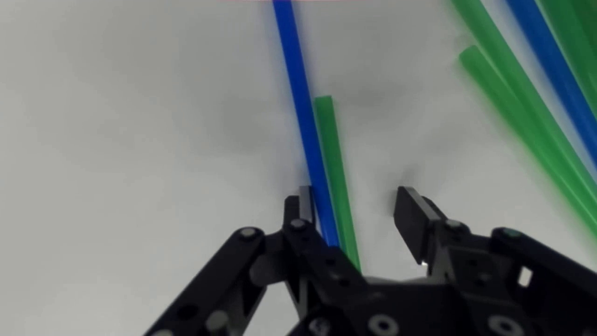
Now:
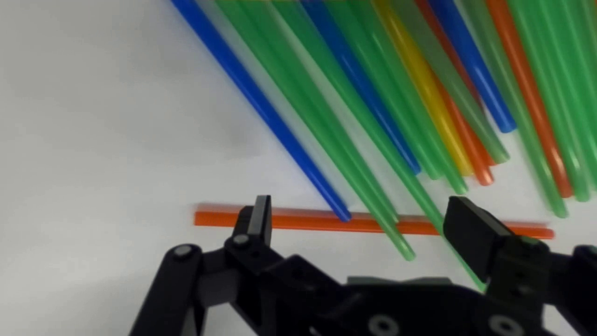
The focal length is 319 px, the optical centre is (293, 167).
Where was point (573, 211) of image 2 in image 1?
out of view
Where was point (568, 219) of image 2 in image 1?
out of view
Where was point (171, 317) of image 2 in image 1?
on the gripper
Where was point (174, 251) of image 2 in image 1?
on the gripper
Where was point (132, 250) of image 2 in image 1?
out of view
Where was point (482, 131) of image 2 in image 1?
out of view
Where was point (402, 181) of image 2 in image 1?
out of view
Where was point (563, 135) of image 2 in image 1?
out of view
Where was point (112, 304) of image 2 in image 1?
out of view
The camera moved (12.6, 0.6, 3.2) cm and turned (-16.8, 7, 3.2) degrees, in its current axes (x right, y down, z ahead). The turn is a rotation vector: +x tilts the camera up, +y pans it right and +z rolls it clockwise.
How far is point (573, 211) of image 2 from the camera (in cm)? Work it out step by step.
In image 1: out of view, so can't triangulate
Depth ≈ 22.8 cm
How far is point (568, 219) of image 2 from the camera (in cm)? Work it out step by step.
In image 1: out of view, so can't triangulate
Depth ≈ 23.2 cm
